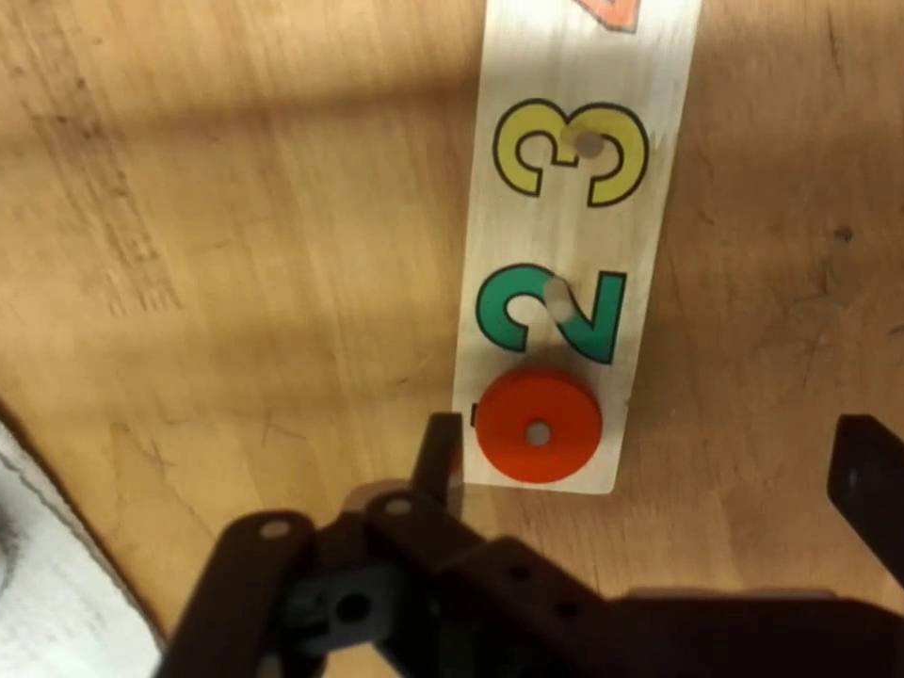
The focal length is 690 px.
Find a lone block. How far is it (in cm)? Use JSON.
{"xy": [540, 402], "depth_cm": 20.0}
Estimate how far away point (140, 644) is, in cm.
24.4
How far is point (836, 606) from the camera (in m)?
0.095
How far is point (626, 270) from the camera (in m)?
0.204
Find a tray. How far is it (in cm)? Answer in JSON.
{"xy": [561, 235], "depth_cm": 20.1}
